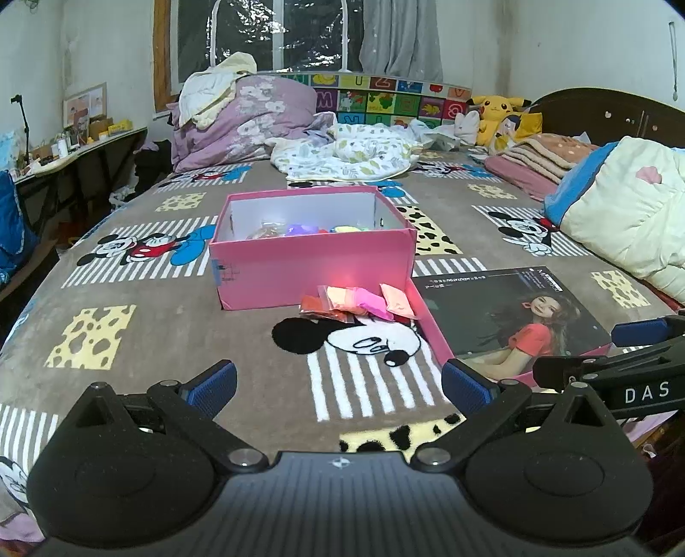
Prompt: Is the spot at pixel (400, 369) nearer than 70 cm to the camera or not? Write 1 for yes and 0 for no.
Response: 1

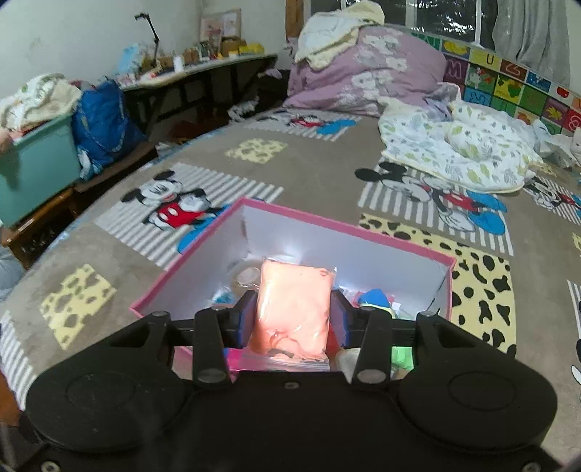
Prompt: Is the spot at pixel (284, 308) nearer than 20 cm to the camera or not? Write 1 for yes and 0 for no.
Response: 1

